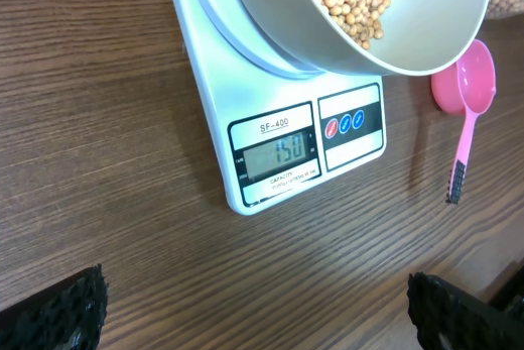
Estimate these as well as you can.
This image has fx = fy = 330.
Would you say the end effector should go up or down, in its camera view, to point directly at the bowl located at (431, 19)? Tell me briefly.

The answer is up.

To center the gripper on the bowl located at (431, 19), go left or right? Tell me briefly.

The bowl located at (431, 19)? right.

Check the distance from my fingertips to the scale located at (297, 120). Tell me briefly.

Approximately 6 in.

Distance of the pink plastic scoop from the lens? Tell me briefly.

13 in, roughly.

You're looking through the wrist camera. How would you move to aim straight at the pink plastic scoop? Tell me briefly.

Slide 8 in right and 0 in up.

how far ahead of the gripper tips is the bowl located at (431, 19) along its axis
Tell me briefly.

Roughly 6 in.

